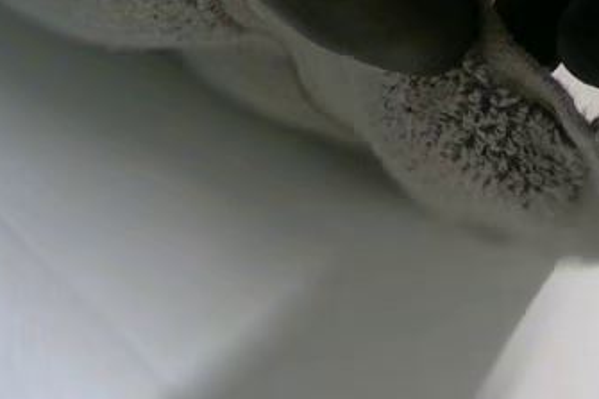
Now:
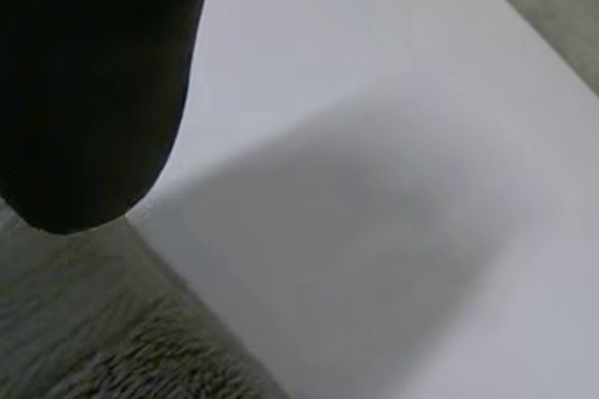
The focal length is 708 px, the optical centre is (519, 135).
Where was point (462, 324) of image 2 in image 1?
[574, 269]
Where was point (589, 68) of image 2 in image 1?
out of view
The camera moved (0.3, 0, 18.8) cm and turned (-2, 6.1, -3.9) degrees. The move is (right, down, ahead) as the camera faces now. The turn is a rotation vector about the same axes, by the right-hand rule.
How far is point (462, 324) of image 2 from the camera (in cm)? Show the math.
In image 1: (574, 269)
Lens distortion: small
Corrected for the turn = (574, 269) rotated by (2, -6.1, 3.9) degrees = (490, 244)
Shift in y = 244 - 324 = -80 px
Pixels from centre = 244 - 135 = 109 px
Depth = (focal length * move down - pixels from centre * move ahead) / shift = (708 * 0 - 109 * 18.8) / (-80) = (0 - 2049.2) / (-80) = -2049.2 / (-80) = 25.6 cm
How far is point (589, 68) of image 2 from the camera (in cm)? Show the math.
In image 1: out of view, so can't triangulate
Depth ≈ 54.4 cm
